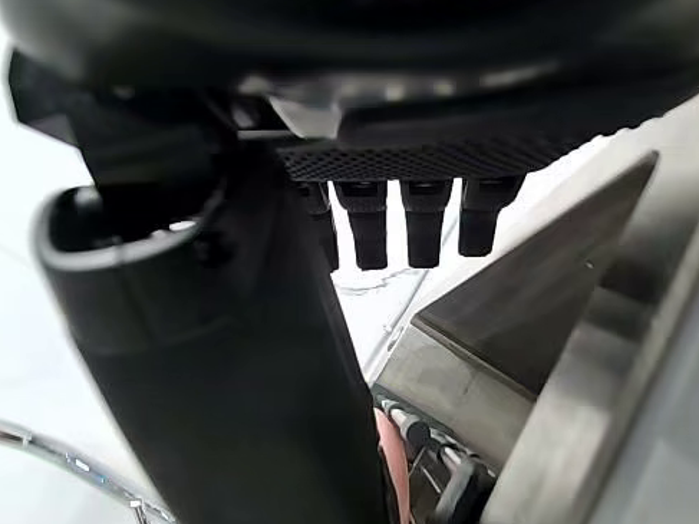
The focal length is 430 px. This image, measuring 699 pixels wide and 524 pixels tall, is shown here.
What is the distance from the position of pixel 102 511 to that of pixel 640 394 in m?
0.581

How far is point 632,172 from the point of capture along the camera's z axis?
0.302ft

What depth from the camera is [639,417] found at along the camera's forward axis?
0.050 meters

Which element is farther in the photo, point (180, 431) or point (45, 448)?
point (45, 448)

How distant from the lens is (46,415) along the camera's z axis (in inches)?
19.36

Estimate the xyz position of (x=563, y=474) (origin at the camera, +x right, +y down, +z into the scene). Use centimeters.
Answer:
(3.0, 3.0, 5.6)

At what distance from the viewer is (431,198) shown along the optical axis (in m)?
0.122

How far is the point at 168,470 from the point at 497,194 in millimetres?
93

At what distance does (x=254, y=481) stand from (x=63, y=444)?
19.01 inches

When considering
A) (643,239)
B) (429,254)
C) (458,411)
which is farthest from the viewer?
(458,411)

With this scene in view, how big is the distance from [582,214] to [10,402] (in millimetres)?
599

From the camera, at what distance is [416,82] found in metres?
0.051

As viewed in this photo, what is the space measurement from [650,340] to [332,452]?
0.048 metres

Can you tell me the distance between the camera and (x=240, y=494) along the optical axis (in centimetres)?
6.1

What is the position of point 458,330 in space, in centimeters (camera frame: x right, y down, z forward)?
(7.7, 4.9, 29.4)

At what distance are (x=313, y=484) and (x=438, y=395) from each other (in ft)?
1.019

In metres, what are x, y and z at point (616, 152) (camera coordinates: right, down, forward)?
(0.065, -0.026, 0.101)

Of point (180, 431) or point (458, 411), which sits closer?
point (180, 431)

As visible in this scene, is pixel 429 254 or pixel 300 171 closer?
pixel 300 171

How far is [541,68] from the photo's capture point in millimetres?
49

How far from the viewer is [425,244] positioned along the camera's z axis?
138 millimetres

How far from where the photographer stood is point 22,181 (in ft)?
1.775

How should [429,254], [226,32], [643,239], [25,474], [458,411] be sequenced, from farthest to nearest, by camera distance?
[25,474], [458,411], [429,254], [643,239], [226,32]
